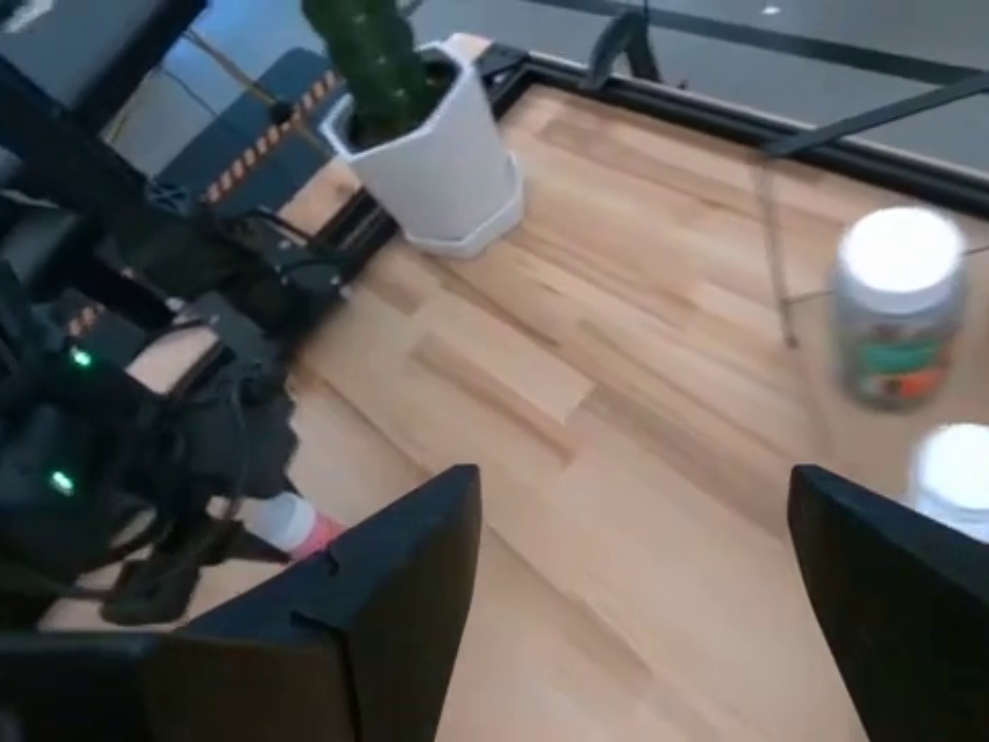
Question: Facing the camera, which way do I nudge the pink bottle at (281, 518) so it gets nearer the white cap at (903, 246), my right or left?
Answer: left

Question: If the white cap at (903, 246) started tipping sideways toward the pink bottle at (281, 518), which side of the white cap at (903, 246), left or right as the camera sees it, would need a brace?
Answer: left

